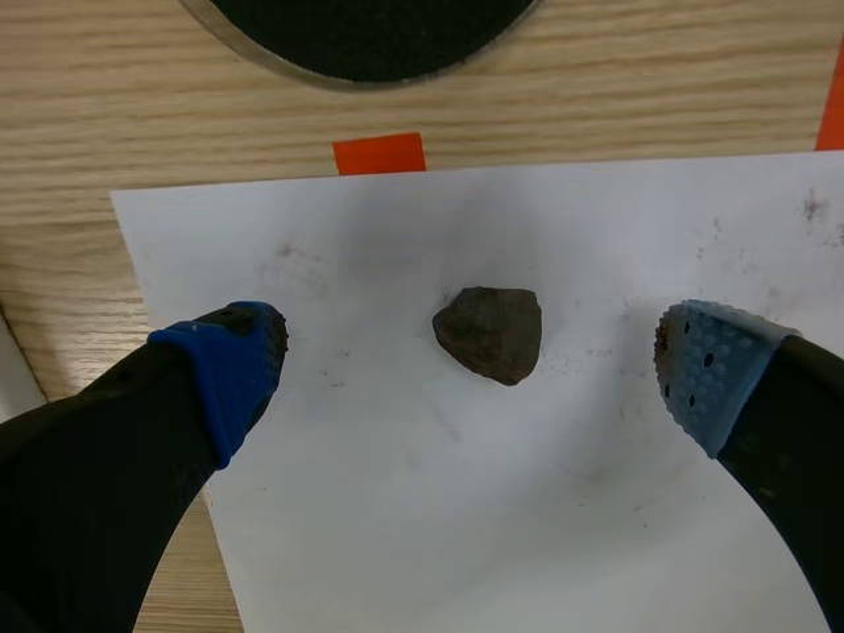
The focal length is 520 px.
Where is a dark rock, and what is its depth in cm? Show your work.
Location: (491, 326)
Opposite edges: (435, 334), (540, 338)
Size in pixels = √((540 - 435)² + (338 - 334)²) = 105 px
True size ≈ 2.5 cm
Distance = focal length · true size / size in pixels = 520 · 2.5 / 105 = 12.4 cm
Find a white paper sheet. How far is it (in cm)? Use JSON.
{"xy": [405, 493], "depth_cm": 16.1}
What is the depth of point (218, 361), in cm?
9.1
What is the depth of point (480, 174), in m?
0.12
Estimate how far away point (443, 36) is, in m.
0.10
